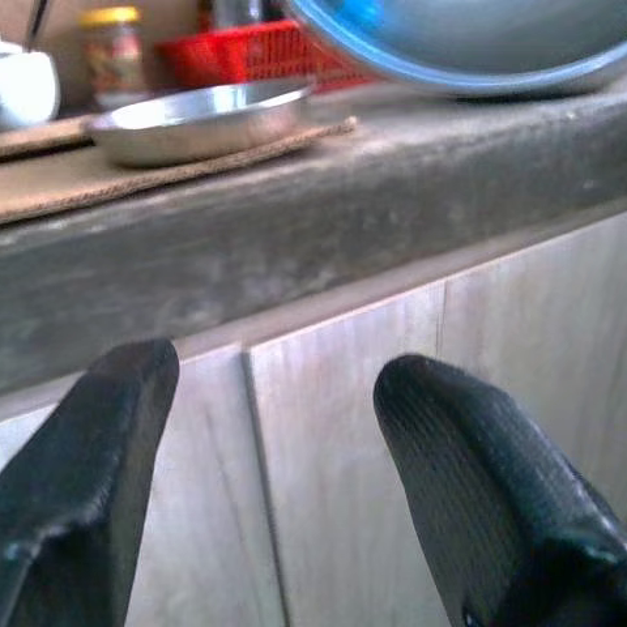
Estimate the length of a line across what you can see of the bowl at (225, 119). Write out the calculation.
True span ≈ 13.6 cm
Opposite edges: (97, 143), (305, 105)
Span in the image = sqrt((305 - 97)^2 + (143 - 105)^2) = 211 px
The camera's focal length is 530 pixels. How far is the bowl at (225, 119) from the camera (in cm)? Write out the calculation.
Depth = focal length * true span / span in the image = 530 * 13.6 / 211 = 34.2 cm
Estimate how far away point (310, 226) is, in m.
0.307
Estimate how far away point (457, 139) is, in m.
0.330
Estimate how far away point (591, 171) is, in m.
0.379
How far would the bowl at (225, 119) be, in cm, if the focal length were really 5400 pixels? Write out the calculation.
Depth = focal length * true span / span in the image = 5400 * 13.6 / 211 = 348.1 cm
